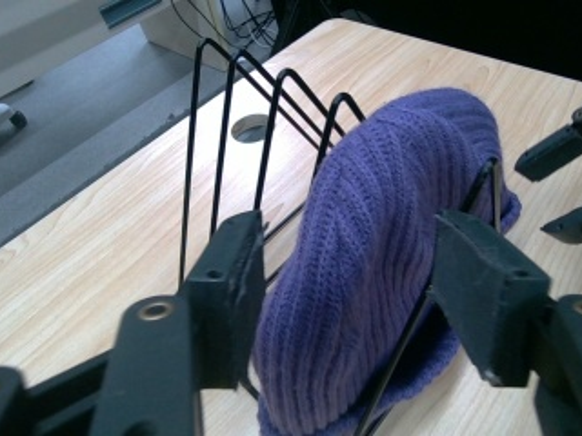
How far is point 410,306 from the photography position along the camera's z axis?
0.575 feet

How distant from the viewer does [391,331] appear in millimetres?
177

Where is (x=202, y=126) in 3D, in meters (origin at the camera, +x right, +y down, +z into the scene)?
(-0.099, -0.104, 0.451)

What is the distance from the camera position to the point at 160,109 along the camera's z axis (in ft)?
4.93

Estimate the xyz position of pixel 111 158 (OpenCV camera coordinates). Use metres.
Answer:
(-0.610, -0.202, 1.374)

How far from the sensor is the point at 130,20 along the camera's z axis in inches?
50.20

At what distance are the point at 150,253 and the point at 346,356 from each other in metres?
0.25

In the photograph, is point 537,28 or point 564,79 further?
point 537,28

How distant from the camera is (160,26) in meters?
1.70

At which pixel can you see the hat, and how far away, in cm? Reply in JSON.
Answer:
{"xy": [388, 237], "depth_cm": 13.8}

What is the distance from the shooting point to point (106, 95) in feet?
5.33

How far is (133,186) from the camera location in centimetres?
40.7

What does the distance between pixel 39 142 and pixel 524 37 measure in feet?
5.53

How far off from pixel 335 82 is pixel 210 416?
372 mm

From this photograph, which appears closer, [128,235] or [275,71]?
[128,235]

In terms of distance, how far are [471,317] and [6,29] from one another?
4.452ft

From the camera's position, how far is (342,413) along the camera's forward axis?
0.614 ft
